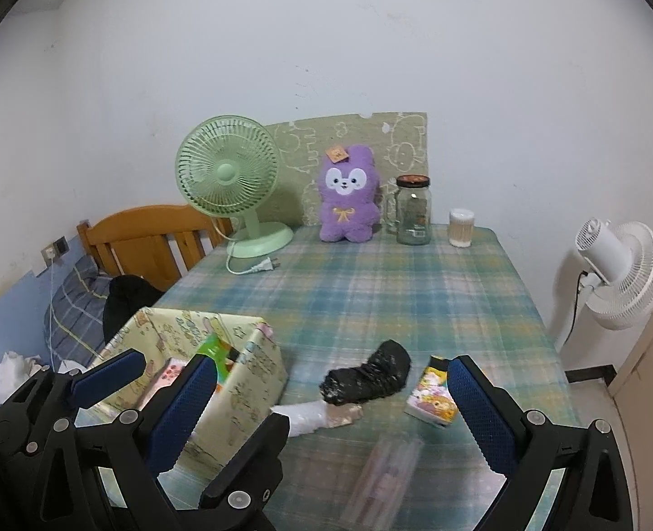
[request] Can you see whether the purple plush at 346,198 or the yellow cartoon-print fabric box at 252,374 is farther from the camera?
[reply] The purple plush sits farther back.
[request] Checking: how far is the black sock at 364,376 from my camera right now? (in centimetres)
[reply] Estimated at 27.4 centimetres.
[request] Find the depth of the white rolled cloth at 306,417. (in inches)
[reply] Close to 10.0 inches.
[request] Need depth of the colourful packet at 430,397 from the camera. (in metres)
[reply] It's roughly 0.244 metres from the lens.
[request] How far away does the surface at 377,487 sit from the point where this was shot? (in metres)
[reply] The surface at 377,487 sits about 0.174 metres away.
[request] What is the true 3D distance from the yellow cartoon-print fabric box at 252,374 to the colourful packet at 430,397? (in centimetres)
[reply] Somewhere around 17.6 centimetres.
